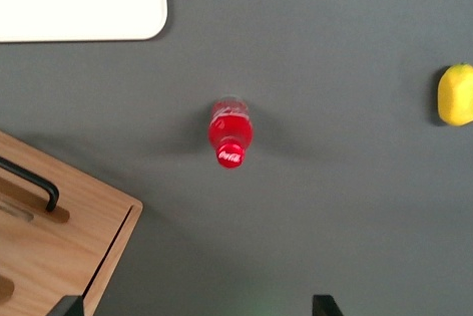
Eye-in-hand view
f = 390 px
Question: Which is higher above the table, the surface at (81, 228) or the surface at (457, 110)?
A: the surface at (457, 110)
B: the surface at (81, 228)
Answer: B: the surface at (81, 228)

